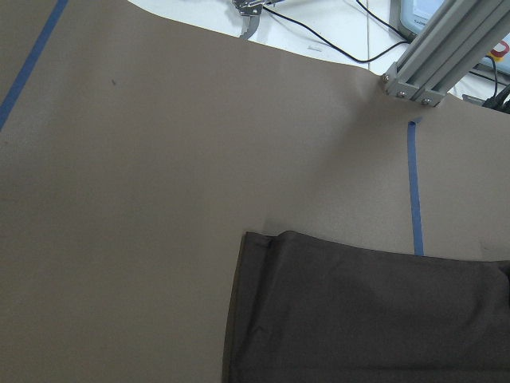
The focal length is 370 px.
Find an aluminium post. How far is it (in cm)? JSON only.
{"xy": [446, 48], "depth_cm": 36.6}
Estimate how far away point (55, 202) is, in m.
0.30
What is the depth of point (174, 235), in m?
0.31
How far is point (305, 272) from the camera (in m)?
0.32
